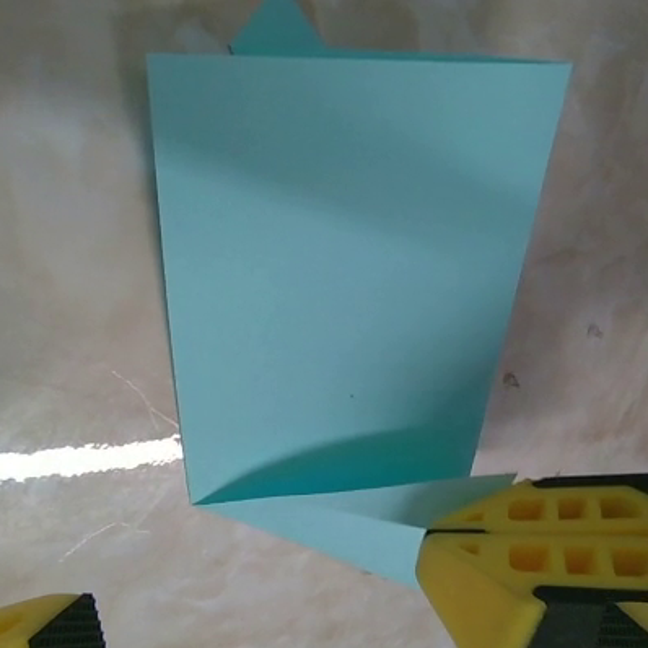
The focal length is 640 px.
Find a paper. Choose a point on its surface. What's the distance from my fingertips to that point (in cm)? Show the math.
Where the fingertips would meet: pixel (349, 630), depth ≈ 9.4 cm
Paper: pixel (349, 196), depth ≈ 14.5 cm
Ahead = object depth - fingertip depth = 14.5 - 9.4 = 5.1 cm
Right of the fingertips ≈ 0.0 cm
Down from the fingertips ≈ -8.0 cm
Straight-line distance = sqrt(ahead^2 + right^2 + down^2) = sqrt(5.1^2 + 0.0^2 + (-8.0)^2) = 9.5 cm
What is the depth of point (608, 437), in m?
0.31
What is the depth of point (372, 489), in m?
0.18
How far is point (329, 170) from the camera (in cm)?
14.0
